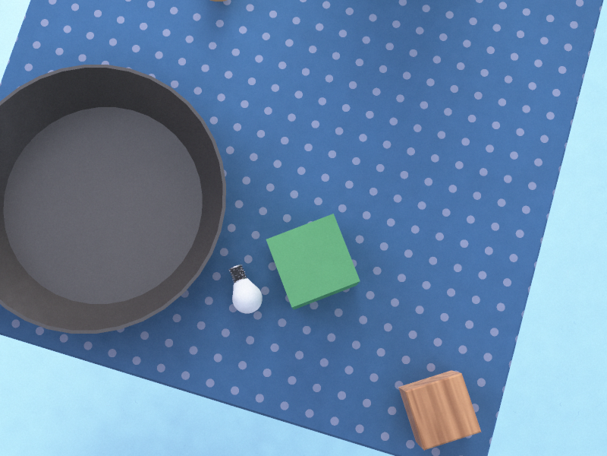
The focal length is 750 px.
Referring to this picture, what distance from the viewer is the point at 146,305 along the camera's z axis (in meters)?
0.657

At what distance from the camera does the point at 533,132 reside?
0.703 meters

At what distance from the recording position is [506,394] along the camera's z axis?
1361mm

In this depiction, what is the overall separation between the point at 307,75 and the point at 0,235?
0.322 meters

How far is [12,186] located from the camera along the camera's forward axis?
0.699 meters

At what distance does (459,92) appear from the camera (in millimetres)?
710

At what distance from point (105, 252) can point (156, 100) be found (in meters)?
0.148

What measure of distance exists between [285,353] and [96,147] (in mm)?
261

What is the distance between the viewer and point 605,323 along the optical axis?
1.376 m

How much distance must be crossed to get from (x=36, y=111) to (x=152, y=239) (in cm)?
16.0

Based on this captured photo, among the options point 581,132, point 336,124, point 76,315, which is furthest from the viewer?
point 581,132

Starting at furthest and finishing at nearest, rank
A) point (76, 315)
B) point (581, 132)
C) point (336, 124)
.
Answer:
point (581, 132) → point (336, 124) → point (76, 315)

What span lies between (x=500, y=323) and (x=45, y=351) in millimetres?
972

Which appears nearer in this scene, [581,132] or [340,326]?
[340,326]

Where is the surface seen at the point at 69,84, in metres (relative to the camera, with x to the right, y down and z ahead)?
(-0.214, -0.131, 0.683)

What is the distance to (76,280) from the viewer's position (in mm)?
686

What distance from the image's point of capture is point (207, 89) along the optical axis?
0.714 meters

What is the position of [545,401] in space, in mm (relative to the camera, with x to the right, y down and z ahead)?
(441, 315, 1358)

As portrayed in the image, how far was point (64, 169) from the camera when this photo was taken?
2.298ft

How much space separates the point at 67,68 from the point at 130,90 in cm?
5.8

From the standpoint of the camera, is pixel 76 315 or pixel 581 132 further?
pixel 581 132

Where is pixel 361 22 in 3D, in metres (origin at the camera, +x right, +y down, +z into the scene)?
(0.056, -0.198, 0.721)
